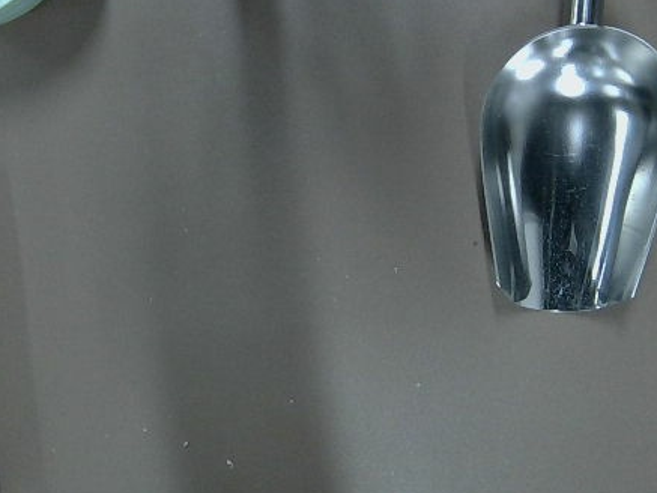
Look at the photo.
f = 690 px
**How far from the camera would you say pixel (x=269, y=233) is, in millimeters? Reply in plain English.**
391 mm, roughly.

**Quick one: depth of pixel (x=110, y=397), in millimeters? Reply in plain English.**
That's 397 mm.

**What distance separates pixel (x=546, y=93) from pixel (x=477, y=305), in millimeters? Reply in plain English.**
About 118 mm.

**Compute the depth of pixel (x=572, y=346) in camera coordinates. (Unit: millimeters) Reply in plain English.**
The camera is 379 mm from pixel (x=572, y=346).

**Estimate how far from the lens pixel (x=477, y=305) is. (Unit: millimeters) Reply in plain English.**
383 mm, roughly.

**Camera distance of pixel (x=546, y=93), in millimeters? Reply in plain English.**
Depth: 345 mm.

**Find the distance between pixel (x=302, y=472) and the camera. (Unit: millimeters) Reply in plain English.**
Estimated at 389 mm.

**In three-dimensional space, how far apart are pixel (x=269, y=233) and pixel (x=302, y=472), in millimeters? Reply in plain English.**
About 132 mm, straight-line.

